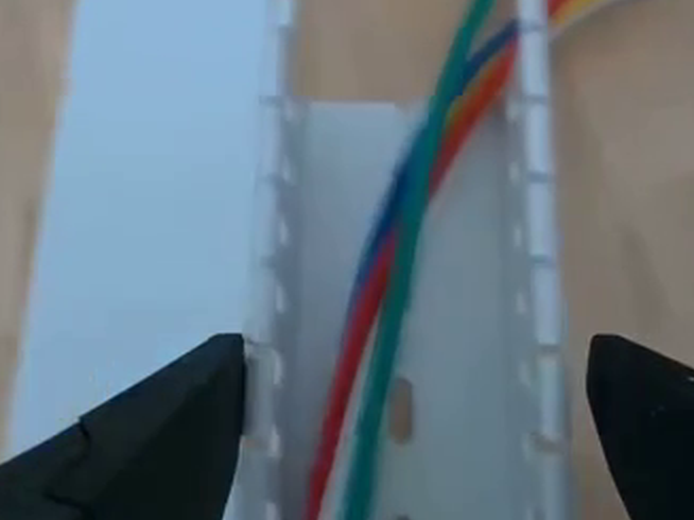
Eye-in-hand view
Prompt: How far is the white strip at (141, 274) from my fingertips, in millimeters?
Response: ~82 mm.

